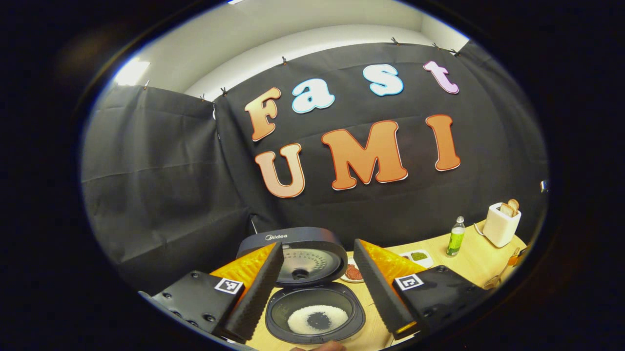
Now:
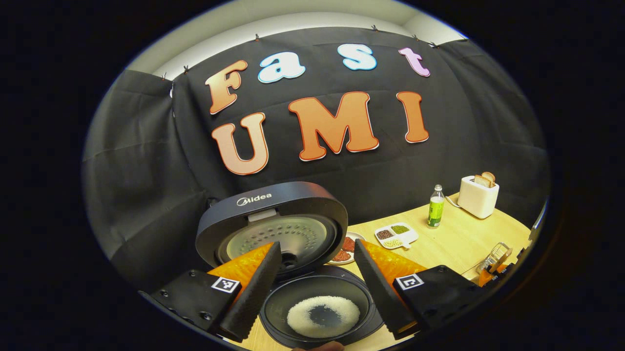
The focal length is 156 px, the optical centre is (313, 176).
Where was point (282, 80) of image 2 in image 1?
[315, 110]
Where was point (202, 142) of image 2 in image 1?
[247, 165]
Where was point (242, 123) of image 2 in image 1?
[281, 152]
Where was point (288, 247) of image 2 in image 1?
[301, 265]
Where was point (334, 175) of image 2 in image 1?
[364, 203]
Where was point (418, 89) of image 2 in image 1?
[448, 111]
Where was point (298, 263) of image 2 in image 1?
[308, 278]
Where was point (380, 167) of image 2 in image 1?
[408, 197]
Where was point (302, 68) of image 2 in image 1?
[332, 97]
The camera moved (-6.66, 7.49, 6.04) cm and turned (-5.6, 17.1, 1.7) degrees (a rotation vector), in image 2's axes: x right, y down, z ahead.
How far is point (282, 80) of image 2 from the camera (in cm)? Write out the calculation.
Same point in image 1: (315, 110)
Lens distortion: too large to triangulate
Depth ≈ 59.4 cm
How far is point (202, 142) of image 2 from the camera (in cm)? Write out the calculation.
Same point in image 1: (247, 165)
Lens distortion: too large to triangulate
Depth ≈ 72.2 cm
